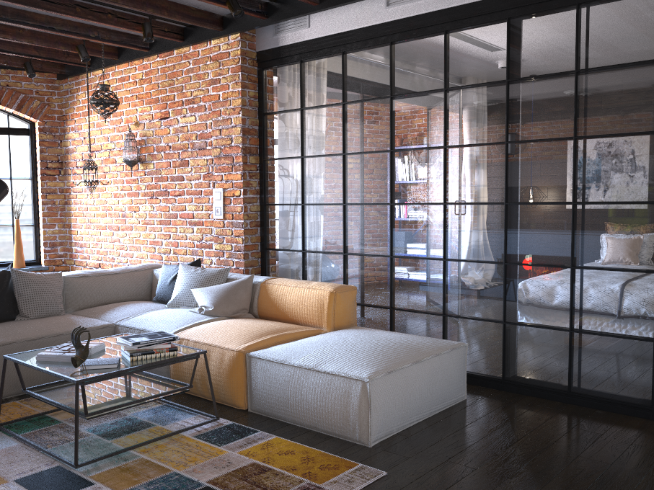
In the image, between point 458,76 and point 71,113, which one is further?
point 71,113

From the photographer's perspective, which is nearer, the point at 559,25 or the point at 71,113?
the point at 559,25

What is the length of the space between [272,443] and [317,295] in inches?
52.4

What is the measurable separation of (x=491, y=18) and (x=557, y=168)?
1033 millimetres

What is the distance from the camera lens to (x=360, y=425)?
10.3 ft

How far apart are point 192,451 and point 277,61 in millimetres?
3255

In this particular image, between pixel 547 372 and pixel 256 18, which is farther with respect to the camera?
pixel 256 18

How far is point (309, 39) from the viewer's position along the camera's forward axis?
492cm

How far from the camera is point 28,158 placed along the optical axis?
40921 millimetres

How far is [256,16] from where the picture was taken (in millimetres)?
4822

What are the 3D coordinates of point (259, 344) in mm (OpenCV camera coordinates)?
(-401, 593, 3812)

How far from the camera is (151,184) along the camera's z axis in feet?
19.9

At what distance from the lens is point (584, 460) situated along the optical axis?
2.98m

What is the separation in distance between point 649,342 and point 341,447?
179cm

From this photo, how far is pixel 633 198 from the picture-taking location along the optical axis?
353 cm

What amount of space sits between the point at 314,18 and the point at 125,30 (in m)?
1.85

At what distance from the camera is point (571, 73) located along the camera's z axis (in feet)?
12.2

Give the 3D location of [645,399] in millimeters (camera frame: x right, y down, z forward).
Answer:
(1760, 854, 3543)

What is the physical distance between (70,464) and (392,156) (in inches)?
111

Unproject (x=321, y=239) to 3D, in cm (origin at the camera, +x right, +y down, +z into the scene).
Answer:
(-4, -4, 499)

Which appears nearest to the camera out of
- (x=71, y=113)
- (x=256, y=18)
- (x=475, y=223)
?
(x=475, y=223)

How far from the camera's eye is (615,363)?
3.64 m

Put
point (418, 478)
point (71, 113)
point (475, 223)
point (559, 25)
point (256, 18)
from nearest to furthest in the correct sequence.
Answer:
1. point (418, 478)
2. point (559, 25)
3. point (475, 223)
4. point (256, 18)
5. point (71, 113)
